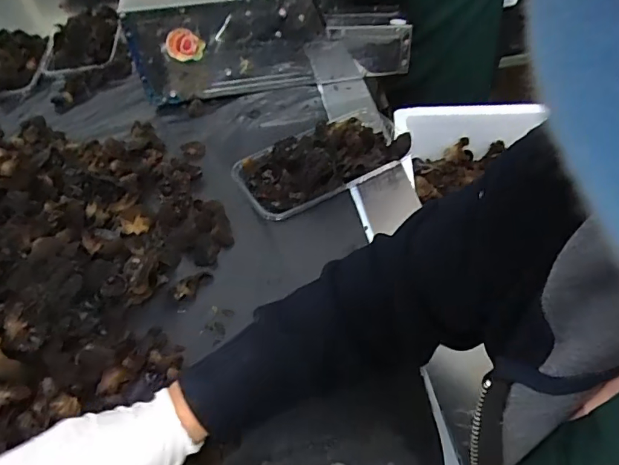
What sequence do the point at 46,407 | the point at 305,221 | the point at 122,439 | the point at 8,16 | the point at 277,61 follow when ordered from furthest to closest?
the point at 8,16 → the point at 277,61 → the point at 305,221 → the point at 46,407 → the point at 122,439

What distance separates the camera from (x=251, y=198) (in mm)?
619

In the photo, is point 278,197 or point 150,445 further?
point 278,197

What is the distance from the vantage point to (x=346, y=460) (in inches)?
16.58

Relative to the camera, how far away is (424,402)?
1.457 feet

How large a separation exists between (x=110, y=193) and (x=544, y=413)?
22.07 inches

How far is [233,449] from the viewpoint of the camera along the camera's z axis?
1.419 feet

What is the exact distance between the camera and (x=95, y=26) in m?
0.920

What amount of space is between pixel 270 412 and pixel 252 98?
1.690 feet

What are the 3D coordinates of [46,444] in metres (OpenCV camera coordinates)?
(-0.182, 0.147, 0.340)

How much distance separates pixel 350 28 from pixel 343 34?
0.050 ft

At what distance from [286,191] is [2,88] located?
61.8cm

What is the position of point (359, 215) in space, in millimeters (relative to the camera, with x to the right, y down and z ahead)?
(63, -21, 599)

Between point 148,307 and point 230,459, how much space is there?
193 mm

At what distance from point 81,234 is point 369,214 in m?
0.347

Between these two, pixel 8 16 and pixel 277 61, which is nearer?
pixel 277 61

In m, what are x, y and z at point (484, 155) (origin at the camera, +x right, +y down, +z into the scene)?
(0.331, -0.145, 0.893)

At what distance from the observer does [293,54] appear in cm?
80.1

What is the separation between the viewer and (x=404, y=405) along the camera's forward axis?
444 millimetres

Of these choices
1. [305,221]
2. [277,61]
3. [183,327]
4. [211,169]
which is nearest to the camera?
[183,327]

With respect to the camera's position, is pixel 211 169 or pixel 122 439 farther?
pixel 211 169

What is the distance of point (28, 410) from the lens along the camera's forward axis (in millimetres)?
438

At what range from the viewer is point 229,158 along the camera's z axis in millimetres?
695
